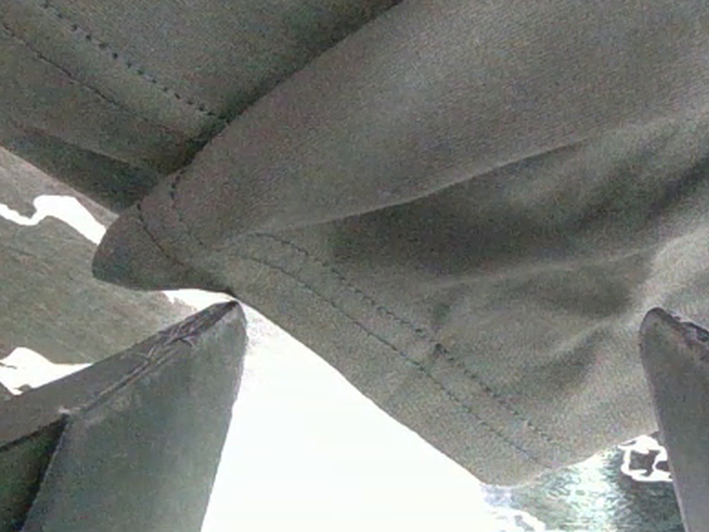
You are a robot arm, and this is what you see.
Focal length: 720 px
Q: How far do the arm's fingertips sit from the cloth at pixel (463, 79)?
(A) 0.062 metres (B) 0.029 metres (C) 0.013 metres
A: (A)
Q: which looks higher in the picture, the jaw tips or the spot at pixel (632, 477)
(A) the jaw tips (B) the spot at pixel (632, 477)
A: (A)
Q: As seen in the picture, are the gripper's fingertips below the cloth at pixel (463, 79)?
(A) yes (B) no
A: (A)
